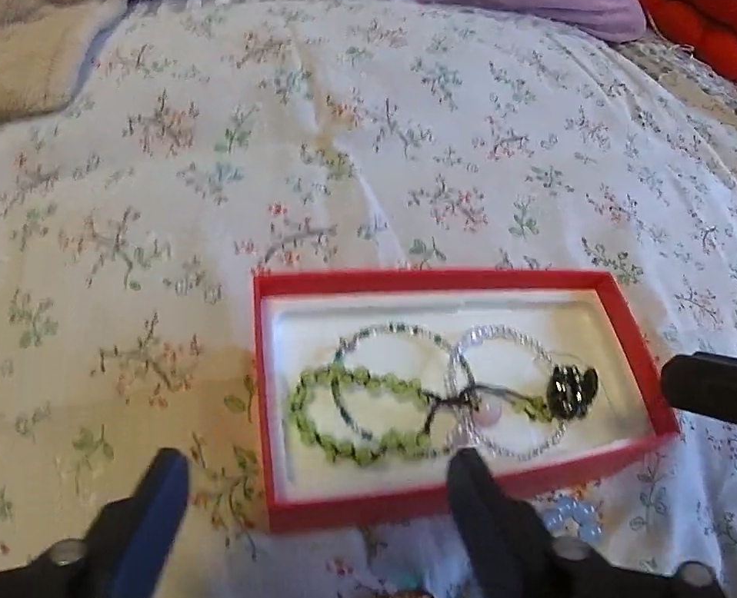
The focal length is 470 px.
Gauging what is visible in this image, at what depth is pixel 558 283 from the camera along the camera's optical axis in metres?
0.22

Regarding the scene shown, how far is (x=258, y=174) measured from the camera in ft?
0.97

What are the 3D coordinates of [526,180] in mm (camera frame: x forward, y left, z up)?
(344, -123, 92)

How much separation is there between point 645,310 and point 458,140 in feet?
0.62

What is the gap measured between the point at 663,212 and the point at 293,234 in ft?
1.07

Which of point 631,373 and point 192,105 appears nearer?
point 631,373

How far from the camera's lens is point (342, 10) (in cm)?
40.8

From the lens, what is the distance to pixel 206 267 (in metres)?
0.24

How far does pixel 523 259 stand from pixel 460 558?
0.625 feet

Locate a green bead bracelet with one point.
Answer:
[335, 418]

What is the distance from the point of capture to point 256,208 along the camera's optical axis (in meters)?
0.28

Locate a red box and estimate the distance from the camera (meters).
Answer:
(270, 391), 0.168 meters

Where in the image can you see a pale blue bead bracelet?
(574,520)

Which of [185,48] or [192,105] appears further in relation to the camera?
[185,48]

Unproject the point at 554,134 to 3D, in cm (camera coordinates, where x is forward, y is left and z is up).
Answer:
(39.0, -17.0, 15.0)

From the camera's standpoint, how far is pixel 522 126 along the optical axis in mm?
385

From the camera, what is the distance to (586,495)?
8.22 inches

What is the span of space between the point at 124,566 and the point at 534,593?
0.07 metres

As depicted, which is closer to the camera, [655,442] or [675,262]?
[655,442]

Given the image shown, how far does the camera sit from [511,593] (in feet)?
0.23
